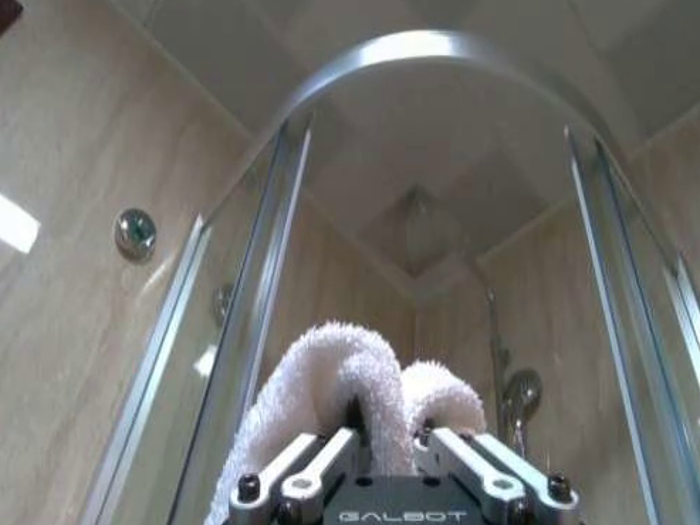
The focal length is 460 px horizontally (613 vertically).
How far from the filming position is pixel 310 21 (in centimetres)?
123.8

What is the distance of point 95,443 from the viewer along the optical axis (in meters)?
0.917

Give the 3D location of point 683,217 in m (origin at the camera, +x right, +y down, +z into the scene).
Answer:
(0.838, -0.084, 1.135)

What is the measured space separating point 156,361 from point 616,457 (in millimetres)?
1035

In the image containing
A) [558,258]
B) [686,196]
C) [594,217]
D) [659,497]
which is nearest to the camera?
[659,497]

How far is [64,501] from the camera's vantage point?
853mm

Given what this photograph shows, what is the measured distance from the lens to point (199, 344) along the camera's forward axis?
1086 millimetres

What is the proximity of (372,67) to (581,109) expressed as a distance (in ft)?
1.350

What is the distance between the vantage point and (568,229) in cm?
142.0

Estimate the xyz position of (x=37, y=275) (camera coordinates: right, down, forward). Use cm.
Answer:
(-62.4, 2.0, 95.3)

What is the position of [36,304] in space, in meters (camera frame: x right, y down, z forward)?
(-0.615, 0.062, 0.934)

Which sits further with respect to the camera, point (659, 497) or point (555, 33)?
point (555, 33)

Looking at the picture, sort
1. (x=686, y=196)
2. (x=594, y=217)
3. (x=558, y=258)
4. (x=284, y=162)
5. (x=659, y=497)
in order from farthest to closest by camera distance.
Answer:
(x=558, y=258), (x=686, y=196), (x=284, y=162), (x=594, y=217), (x=659, y=497)

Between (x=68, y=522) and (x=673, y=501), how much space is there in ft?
3.131

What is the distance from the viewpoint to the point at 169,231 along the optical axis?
1184 mm

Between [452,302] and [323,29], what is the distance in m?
0.837

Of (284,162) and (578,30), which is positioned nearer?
(284,162)

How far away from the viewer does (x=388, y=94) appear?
1296mm

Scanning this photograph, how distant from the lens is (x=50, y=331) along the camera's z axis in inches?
36.76

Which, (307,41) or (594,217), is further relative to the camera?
(307,41)

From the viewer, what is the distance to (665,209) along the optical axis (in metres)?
1.190

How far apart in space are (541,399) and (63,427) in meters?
1.122

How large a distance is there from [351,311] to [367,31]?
655 millimetres
